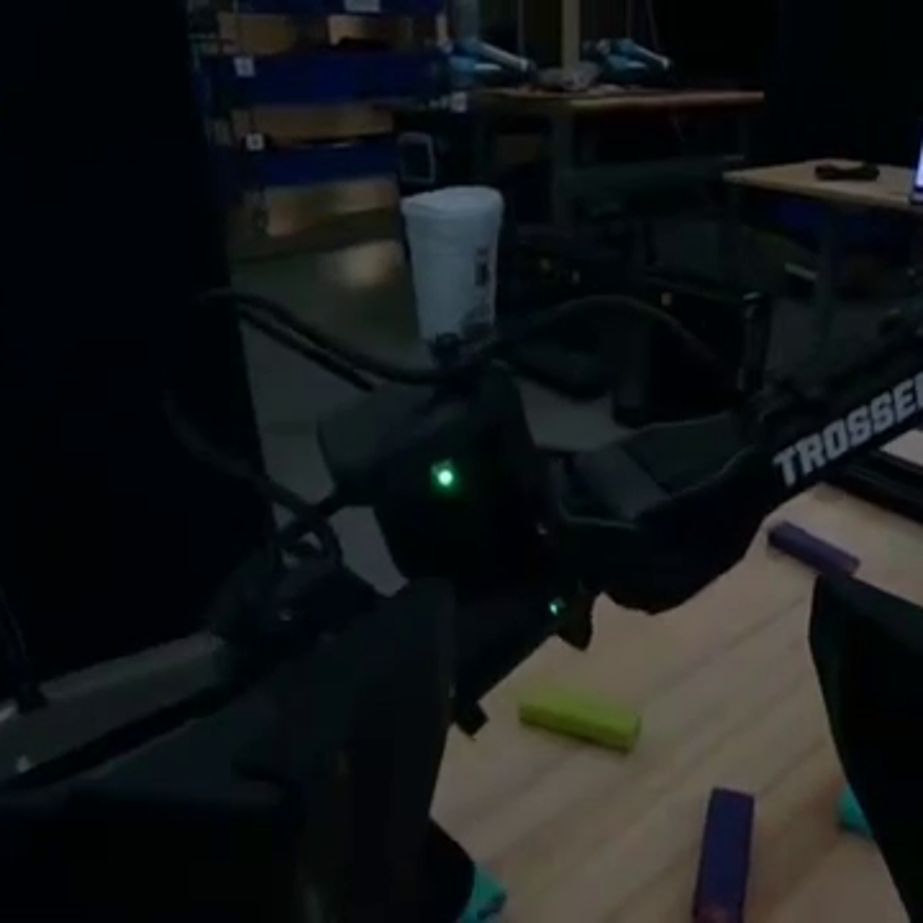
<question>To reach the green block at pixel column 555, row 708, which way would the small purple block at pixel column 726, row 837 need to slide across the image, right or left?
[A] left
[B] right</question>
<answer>[A]</answer>
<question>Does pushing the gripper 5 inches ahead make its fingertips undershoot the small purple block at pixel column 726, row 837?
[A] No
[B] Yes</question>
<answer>[B]</answer>
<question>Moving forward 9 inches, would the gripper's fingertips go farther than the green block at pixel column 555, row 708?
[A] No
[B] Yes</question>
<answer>[A]</answer>
